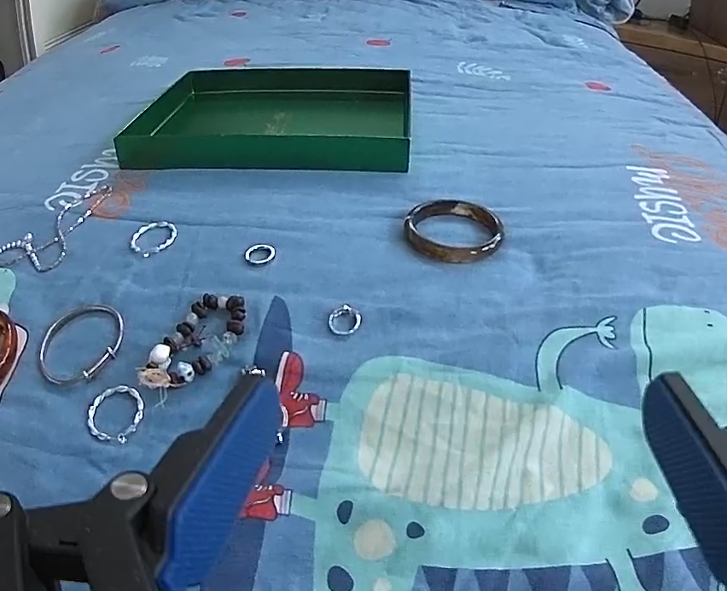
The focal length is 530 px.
> Estimate the distance between the camera and pixel (439,520).
Options: 14.7 inches | 9.2 inches | 5.7 inches | 23.7 inches
9.2 inches
> the depth at pixel (544,23)?
Options: 26.5 inches | 41.8 inches
41.8 inches
> Does pixel (250,141) or pixel (636,4) sit farther from the camera?
Options: pixel (250,141) | pixel (636,4)
pixel (636,4)
> Let me know the depth of pixel (68,492).
Options: 5.1 inches | 9.6 inches
9.6 inches
> Find which of pixel (105,251) and pixel (91,165) lies farther from the camera.
Options: pixel (91,165) | pixel (105,251)
pixel (91,165)
> Roughly how far is pixel (250,141) from pixel (105,251) in the actual scene?
Options: 11.3 inches | 6.5 inches
6.5 inches
> What is the Euclidean distance between pixel (439,520) and pixel (544,23)?
Options: 46.5 inches | 148.4 inches | 83.1 inches
46.5 inches
> How far is pixel (91,165) from pixel (636,4)?
Options: 75.8 inches | 221.7 inches | 129.7 inches
75.8 inches
